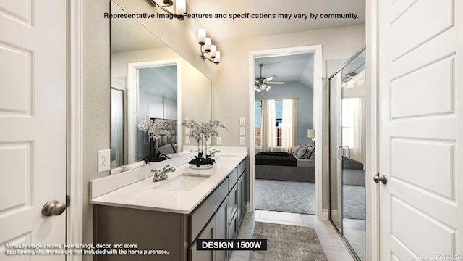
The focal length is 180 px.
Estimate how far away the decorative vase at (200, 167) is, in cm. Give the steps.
Endpoints: (189, 166), (213, 167)
True span: about 24.8 cm
Span in pixels = sqrt((213 - 189)^2 + (167 - 166)^2) = 24 px
Depth = focal length * true span / span in pixels = 180 * 24.8 / 24 = 186.0 cm
